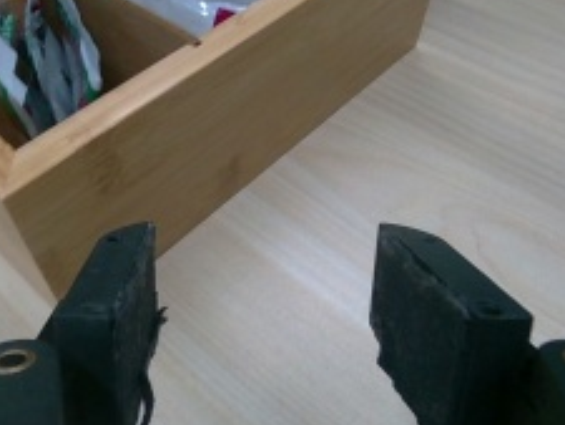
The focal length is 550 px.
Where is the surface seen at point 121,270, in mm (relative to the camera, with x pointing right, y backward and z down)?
(-24, -80, 9)

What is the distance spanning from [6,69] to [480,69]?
233 mm

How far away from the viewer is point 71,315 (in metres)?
0.068

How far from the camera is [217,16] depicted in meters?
0.198

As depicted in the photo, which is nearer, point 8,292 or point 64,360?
point 64,360

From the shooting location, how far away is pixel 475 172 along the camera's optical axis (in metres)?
0.249

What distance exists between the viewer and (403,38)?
11.17 inches

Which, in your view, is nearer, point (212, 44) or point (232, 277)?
point (212, 44)

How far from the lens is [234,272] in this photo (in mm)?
208

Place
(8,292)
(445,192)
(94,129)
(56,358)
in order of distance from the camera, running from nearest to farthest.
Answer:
(56,358) < (94,129) < (8,292) < (445,192)

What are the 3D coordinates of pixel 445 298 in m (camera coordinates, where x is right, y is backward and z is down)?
(0.022, -0.077, 0.012)

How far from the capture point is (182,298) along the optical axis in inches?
7.84

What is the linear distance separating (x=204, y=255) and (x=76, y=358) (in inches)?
5.65

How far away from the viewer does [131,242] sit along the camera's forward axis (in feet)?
0.295

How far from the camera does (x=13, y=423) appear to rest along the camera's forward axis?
53 millimetres

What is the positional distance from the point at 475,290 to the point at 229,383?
0.121m

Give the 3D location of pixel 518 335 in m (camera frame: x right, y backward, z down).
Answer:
(0.030, -0.073, 0.016)

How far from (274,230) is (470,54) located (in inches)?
6.22

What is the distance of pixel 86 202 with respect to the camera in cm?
15.8

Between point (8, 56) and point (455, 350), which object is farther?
point (8, 56)

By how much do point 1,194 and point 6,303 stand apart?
0.257 ft

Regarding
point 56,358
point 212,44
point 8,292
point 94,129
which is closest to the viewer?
point 56,358

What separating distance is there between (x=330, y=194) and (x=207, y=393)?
0.099m
